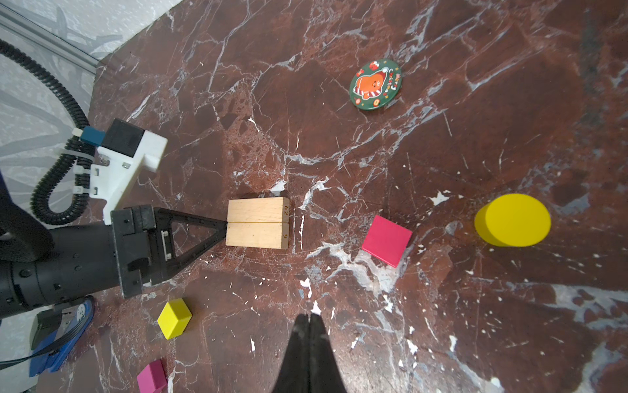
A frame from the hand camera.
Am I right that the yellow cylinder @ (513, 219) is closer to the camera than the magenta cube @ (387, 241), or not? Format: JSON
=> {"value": true}
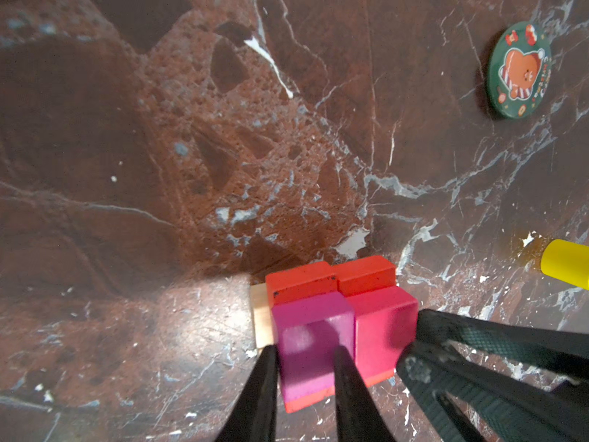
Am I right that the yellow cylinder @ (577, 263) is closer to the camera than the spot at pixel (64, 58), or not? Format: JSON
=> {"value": false}
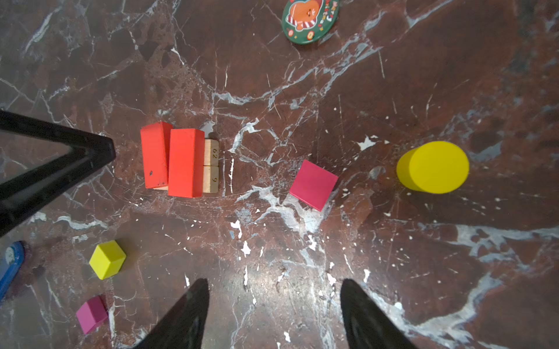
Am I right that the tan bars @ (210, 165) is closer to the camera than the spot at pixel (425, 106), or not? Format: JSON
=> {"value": false}
